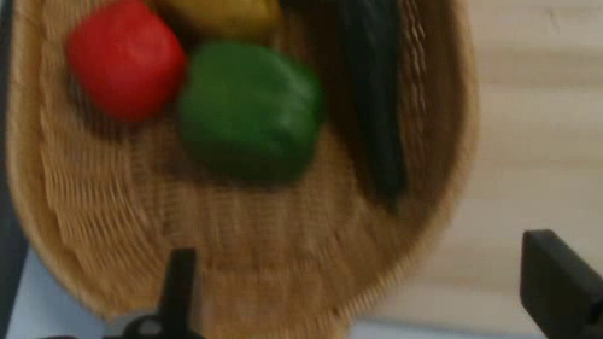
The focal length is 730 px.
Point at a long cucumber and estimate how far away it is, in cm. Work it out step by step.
Position in the image: (363, 9)
Edge pixels: (341, 26), (398, 17)
Size in pixels = sqrt((398 - 341)^2 + (26 - 17)^2) = 58 px
Real size: about 3.3 cm
Distance = focal length * real size / size in pixels = 730 * 3.3 / 58 = 41.5 cm
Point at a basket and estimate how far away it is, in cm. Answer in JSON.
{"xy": [103, 203], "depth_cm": 45.0}
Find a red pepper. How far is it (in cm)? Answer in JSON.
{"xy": [124, 57], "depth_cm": 42.6}
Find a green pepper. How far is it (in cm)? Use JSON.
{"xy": [253, 109], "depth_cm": 40.8}
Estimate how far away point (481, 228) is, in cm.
41.3
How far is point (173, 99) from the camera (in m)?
0.461
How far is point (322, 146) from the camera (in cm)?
44.5
